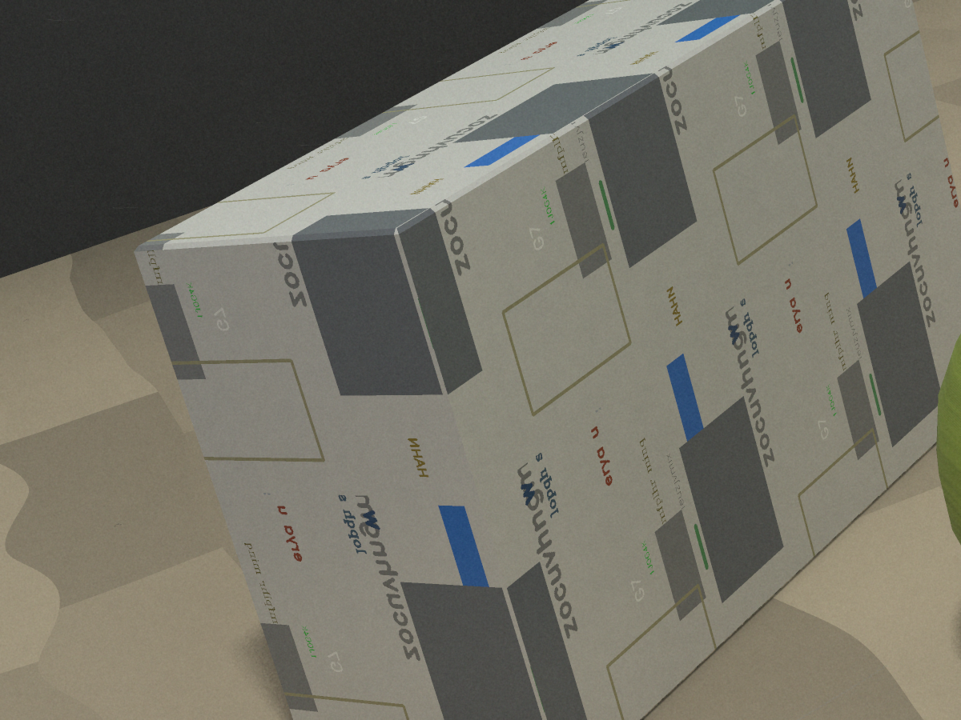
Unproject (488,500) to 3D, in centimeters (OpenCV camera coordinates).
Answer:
(0.1, 2.3, 40.7)

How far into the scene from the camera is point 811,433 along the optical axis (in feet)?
1.58

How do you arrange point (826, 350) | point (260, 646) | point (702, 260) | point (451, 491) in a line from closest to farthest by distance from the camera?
point (451, 491) < point (702, 260) < point (826, 350) < point (260, 646)

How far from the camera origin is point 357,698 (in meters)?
0.45

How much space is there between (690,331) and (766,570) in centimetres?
5.1

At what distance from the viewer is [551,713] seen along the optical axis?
1.373 ft

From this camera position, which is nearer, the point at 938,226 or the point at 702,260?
the point at 702,260

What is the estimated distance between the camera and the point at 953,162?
2.333ft

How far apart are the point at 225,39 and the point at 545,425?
52.8 centimetres

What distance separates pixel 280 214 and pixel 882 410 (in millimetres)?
145

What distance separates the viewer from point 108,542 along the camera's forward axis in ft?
1.99

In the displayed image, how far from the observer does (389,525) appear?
42.1 cm

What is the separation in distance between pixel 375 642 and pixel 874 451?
0.12 metres

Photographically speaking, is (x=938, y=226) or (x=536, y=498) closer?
(x=536, y=498)

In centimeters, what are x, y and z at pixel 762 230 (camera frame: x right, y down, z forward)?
(5.4, -2.5, 47.0)

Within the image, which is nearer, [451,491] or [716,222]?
[451,491]

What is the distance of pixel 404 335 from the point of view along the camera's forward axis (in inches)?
15.73

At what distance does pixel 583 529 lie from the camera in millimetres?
426

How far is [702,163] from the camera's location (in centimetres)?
45.5

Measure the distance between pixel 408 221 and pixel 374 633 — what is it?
82 mm

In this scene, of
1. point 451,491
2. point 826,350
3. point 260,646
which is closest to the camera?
point 451,491

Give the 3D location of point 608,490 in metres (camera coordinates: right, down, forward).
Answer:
(0.022, 0.023, 0.432)

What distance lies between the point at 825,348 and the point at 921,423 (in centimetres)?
4.0
